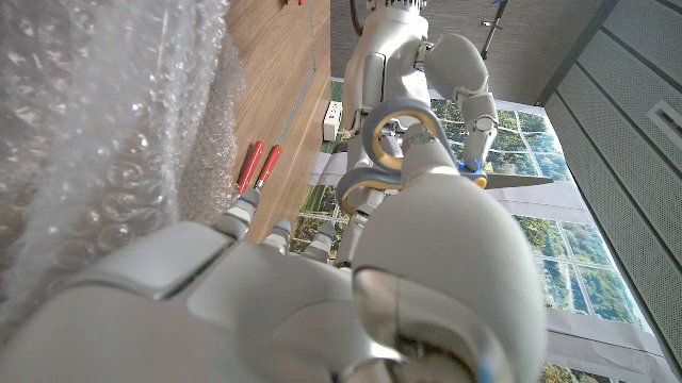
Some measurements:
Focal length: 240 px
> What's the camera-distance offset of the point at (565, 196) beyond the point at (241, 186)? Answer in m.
Around 0.345 m.
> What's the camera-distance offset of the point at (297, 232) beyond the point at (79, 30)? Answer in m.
Around 0.537 m.
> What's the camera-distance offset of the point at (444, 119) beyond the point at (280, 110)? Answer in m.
Around 0.477 m.
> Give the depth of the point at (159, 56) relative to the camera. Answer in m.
Around 0.095 m.
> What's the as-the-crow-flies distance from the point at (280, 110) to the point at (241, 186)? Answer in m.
Around 0.190 m.
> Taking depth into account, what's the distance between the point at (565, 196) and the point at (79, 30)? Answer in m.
Around 0.955 m.
